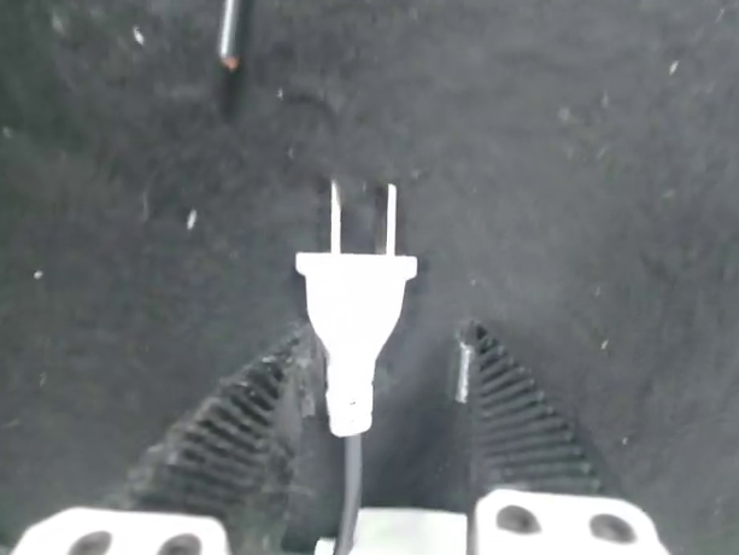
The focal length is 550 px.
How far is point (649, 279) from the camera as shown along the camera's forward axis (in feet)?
0.418

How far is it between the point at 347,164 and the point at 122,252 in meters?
0.053

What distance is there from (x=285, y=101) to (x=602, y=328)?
0.089 m

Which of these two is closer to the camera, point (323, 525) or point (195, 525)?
point (195, 525)

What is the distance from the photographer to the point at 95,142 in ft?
0.369

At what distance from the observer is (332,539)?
0.148 m

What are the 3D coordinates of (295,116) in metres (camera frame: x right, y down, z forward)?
(-0.015, -0.033, 0.112)

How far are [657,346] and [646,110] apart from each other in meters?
0.056

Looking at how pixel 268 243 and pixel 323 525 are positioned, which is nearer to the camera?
pixel 268 243

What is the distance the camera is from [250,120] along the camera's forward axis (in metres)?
0.112

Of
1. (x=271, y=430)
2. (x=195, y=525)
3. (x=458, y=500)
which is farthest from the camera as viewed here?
(x=458, y=500)

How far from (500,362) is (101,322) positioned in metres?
0.089

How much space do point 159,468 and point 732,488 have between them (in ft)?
0.480

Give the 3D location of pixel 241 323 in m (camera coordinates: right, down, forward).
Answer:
(-0.030, 0.011, 0.127)

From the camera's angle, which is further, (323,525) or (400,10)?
(323,525)

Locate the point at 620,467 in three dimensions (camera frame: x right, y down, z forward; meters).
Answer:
(0.065, 0.049, 0.144)

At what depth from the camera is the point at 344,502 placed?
0.141m

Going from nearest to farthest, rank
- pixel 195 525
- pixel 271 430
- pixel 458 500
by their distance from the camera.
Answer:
pixel 195 525, pixel 271 430, pixel 458 500

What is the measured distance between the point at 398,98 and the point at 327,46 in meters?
0.017

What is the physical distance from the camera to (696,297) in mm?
129

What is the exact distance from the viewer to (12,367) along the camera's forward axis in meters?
0.128

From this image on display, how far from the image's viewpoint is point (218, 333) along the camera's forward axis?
0.420ft

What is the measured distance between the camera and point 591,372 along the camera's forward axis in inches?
5.31
